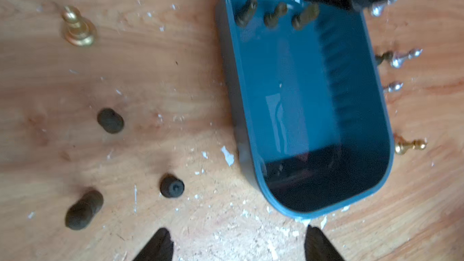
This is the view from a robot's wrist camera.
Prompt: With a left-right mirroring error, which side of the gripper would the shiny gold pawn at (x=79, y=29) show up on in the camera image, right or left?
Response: Right

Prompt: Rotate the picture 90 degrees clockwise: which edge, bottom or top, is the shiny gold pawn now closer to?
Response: Top

